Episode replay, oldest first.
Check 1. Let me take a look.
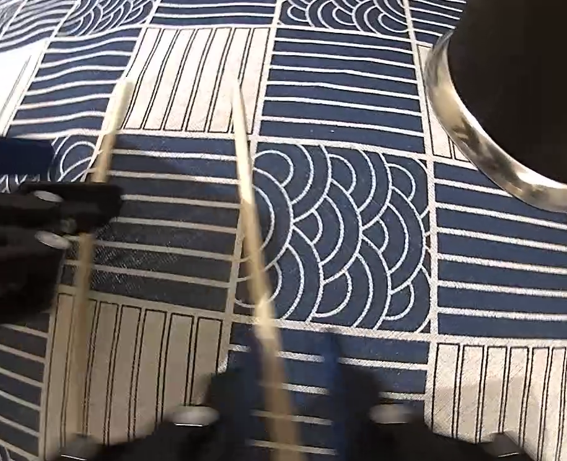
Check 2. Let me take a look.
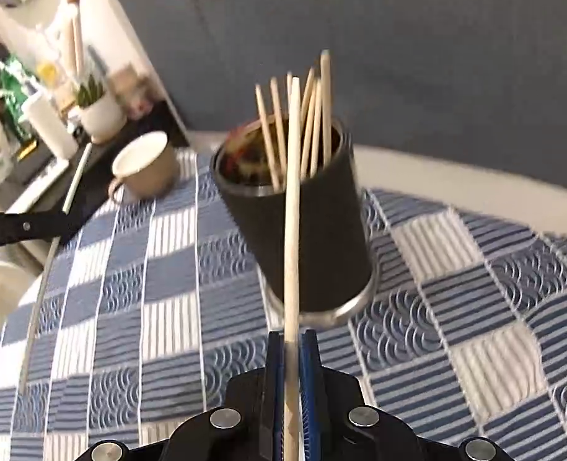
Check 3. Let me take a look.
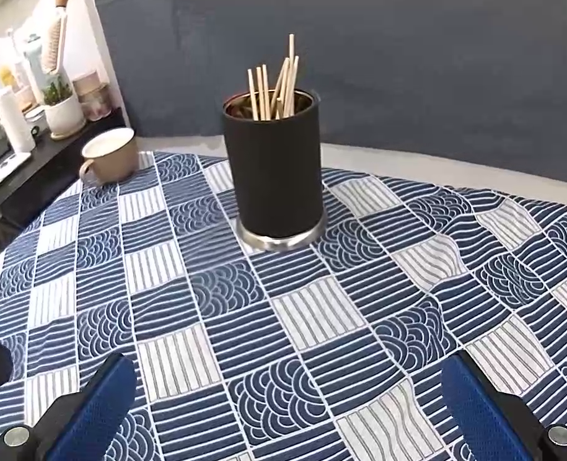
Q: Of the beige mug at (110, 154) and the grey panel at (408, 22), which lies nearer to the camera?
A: grey panel
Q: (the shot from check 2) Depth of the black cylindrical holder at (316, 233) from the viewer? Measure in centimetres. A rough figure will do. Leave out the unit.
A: 27
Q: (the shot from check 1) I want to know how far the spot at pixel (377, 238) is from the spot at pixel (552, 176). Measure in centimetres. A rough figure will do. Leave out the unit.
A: 9
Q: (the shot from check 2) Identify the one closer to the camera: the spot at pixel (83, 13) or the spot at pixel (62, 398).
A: spot at pixel (62, 398)
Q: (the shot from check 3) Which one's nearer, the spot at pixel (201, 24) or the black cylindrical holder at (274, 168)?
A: black cylindrical holder at (274, 168)
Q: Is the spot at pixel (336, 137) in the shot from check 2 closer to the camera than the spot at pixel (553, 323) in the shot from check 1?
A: no
